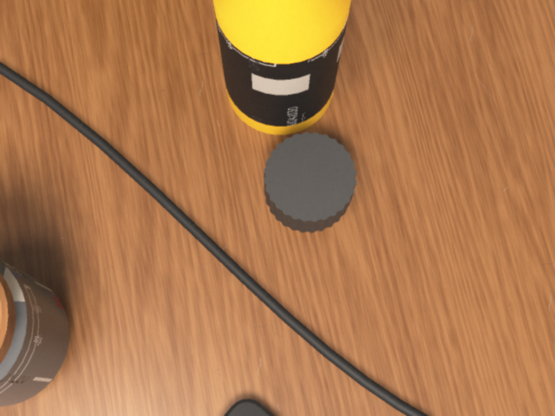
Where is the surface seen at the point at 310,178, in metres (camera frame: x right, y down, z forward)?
(0.017, -0.016, 0.444)

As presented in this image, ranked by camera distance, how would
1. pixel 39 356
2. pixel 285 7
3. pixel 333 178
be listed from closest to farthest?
pixel 285 7 < pixel 39 356 < pixel 333 178

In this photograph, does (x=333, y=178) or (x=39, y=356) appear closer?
(x=39, y=356)

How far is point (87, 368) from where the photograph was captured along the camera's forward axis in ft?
1.475

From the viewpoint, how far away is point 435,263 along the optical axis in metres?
0.464

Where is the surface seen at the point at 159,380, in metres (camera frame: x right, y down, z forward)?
(-0.063, 0.093, 0.448)

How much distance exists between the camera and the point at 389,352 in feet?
1.485

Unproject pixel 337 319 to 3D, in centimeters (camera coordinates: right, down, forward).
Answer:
(3.3, 6.1, 45.6)

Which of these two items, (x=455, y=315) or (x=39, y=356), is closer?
(x=39, y=356)

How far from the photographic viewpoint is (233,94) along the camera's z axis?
0.454 meters

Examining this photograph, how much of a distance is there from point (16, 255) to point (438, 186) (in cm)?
24.0

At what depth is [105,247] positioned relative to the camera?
46.5 centimetres

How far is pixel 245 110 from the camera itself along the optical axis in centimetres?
45.9

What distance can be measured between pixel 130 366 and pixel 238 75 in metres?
0.166

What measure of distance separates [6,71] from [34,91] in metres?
0.021

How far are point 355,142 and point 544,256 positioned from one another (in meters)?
0.124

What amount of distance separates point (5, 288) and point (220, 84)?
0.187m

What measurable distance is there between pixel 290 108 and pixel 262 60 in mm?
63

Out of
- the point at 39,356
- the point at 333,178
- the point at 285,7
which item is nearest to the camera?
the point at 285,7

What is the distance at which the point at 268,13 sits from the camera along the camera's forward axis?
1.151 feet

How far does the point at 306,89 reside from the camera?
16.49 inches

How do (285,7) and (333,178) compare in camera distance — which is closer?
(285,7)

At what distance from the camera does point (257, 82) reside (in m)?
0.408
